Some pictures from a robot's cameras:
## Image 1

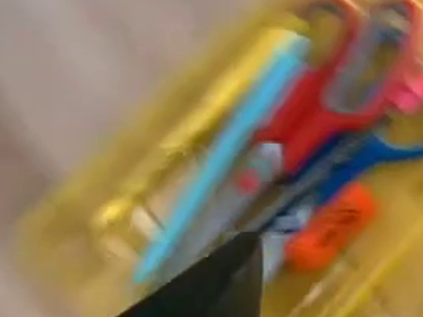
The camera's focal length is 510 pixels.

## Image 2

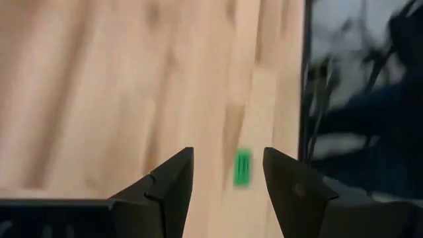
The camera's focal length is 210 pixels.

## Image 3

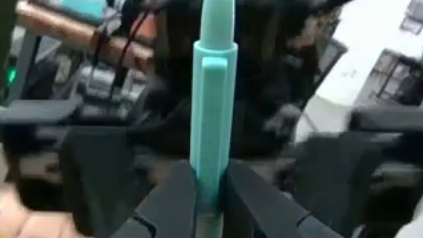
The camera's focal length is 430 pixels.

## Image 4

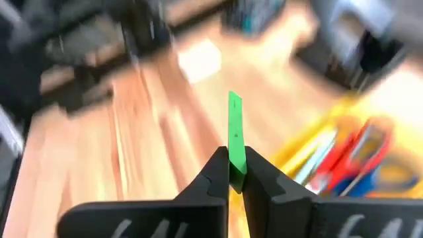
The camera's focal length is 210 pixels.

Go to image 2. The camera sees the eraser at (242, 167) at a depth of 30.1 cm.
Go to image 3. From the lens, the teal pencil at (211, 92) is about 9.3 cm away.
